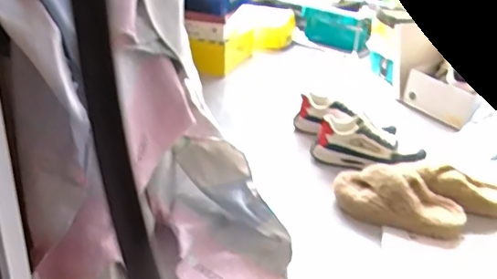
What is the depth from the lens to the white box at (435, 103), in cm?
167.0
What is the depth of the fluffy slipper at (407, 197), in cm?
117.9
